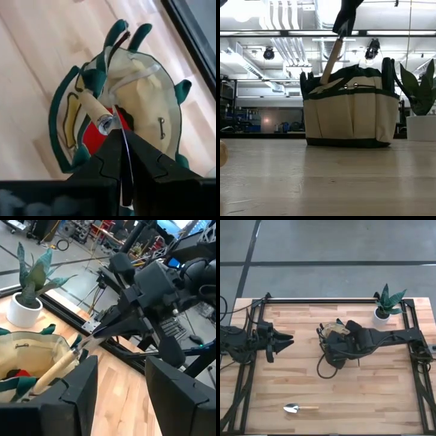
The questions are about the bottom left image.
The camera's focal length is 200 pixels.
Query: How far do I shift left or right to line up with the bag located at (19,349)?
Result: I need to move sideways to line up with the bag located at (19,349), and the move is 190 mm left.
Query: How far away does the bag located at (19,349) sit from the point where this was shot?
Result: In this image, the depth of the bag located at (19,349) is roughly 407 mm.
